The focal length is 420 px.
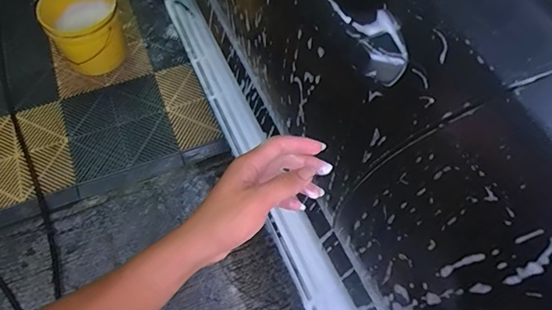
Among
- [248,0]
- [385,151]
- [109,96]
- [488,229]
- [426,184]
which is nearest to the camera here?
[488,229]

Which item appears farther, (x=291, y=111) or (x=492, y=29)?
(x=291, y=111)

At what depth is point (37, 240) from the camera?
1.41 metres

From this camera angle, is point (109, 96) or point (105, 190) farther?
point (109, 96)

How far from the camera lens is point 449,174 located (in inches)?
17.02

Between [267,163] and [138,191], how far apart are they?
121.6cm

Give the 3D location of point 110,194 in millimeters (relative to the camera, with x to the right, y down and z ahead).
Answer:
(-621, 149, 1494)

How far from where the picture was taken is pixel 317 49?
562 millimetres

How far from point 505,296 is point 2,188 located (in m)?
1.63

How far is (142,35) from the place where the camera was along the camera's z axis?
188.7 centimetres

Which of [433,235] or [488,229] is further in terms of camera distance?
[433,235]

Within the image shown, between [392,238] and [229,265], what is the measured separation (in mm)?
976

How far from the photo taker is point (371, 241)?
651 mm

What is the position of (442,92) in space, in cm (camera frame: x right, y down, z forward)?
(15.4, -6.0, 41.2)

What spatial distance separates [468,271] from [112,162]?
1.37 m

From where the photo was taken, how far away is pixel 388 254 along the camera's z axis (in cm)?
61.0

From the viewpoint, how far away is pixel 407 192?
50.0 centimetres

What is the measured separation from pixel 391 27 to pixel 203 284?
3.892 ft

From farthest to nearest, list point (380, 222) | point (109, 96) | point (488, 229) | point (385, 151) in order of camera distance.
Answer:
point (109, 96)
point (380, 222)
point (385, 151)
point (488, 229)

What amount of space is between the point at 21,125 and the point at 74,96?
248 mm

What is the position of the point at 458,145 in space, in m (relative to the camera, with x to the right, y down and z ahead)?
(0.169, -0.010, 0.414)

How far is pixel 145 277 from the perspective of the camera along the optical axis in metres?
0.37

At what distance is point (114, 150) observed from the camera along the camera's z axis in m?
1.57
